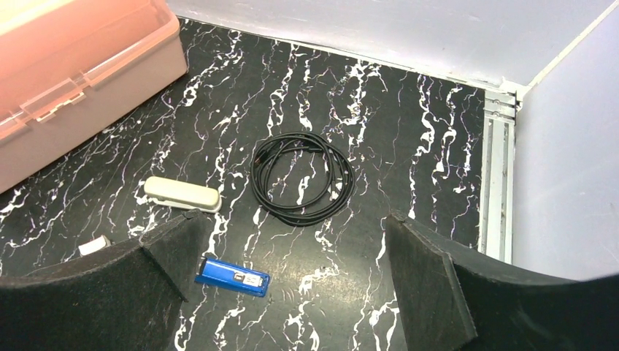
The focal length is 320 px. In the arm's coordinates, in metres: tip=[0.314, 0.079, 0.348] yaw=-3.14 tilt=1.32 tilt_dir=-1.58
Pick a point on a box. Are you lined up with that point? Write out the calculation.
Box: at (91, 53)
Going straight down, the gripper lands at: (296, 293)
Offset right in the image ≈ -0.281 m
Offset up in the image ≈ 0.293 m
Image right, in the arm's axes = (cos(yaw), sin(yaw)) = (cos(-3.14), sin(-3.14)) = (-1.000, -0.002)
Image up, in the arm's axes = (-sin(yaw), cos(yaw)) = (0.002, -1.000)
Move = offset right * image right + offset up * image up = -0.281 * (-1.000, -0.002) + 0.293 * (0.002, -1.000) = (0.282, -0.292) m
Target = tip + move = (0.314, 0.079) + (0.282, -0.292) = (0.596, -0.213) m
Length of the move = sqrt(0.282^2 + (-0.292)^2) = 0.406 m
Lined up (within 0.02 m)? 0.406 >= 0.02, so no
